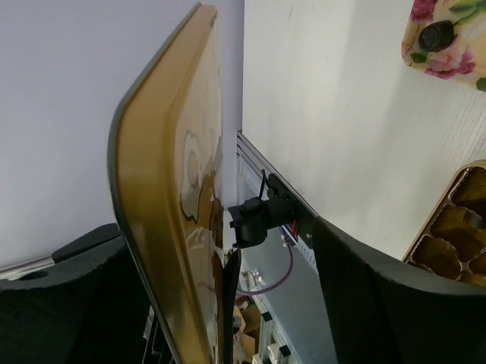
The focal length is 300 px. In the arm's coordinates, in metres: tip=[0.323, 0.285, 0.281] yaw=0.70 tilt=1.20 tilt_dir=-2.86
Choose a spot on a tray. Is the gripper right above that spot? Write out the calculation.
Tray: pixel (444, 38)
Going straight down, the gripper lands: right of the picture
Gap right in the picture ~ -0.097 m
Gap up in the picture ~ 0.078 m
Picture right, in the arm's axes = (cos(yaw), sin(yaw)) = (cos(0.70), sin(0.70)) = (0.765, 0.644)
Picture up, in the arm's axes = (-sin(yaw), cos(yaw)) = (-0.644, 0.765)
Move = gap right * picture right + gap up * picture up = -0.097 * (0.765, 0.644) + 0.078 * (-0.644, 0.765) = (-0.124, -0.003) m
New position = tip + move = (0.323, 0.285) + (-0.124, -0.003) = (0.199, 0.282) m
Distance to move = sqrt((-0.124)**2 + (-0.003)**2) = 0.124 m
Lined up (within 0.02 m)? 0.124 >= 0.02, so no
